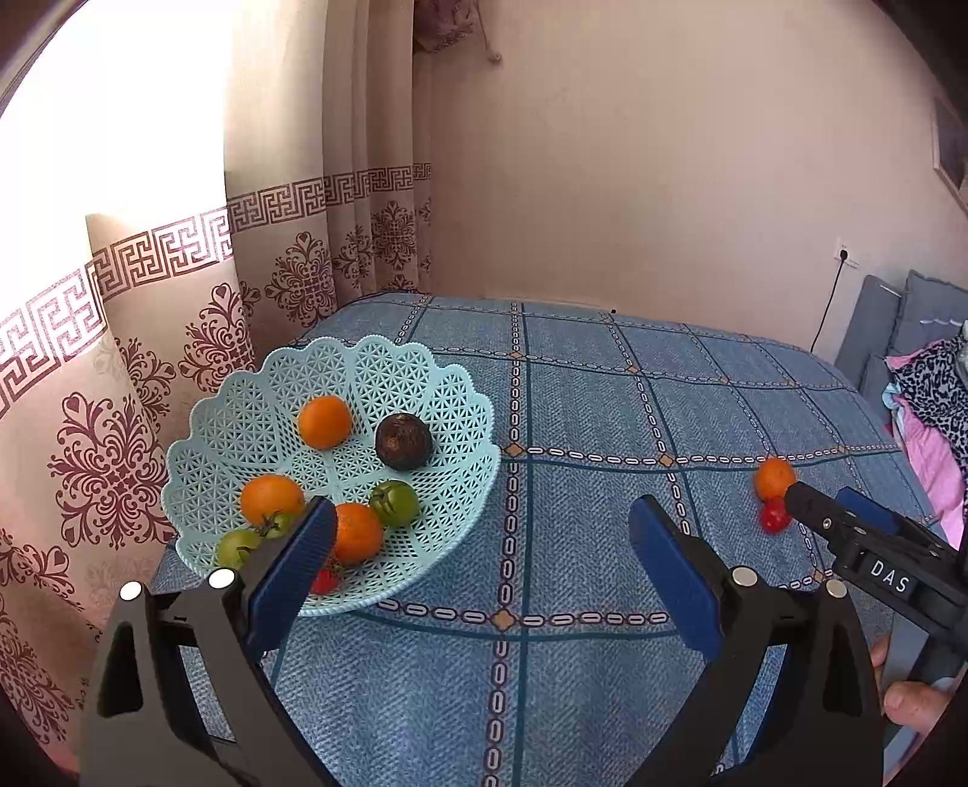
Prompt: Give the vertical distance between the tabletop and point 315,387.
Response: 0.025 meters.

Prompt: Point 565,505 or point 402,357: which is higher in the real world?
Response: Point 402,357.

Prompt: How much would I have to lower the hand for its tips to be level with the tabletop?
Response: 0.093 meters.

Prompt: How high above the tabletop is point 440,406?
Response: 0.031 meters.

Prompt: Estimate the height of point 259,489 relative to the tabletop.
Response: 0.032 meters.

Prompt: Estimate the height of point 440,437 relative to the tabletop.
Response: 0.019 meters.

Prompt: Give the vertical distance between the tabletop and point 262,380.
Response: 0.042 meters.

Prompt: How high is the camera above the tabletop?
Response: 0.201 meters.

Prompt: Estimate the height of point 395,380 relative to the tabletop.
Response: 0.032 meters.

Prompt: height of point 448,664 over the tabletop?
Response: 0.000 meters.

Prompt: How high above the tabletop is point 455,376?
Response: 0.052 meters.

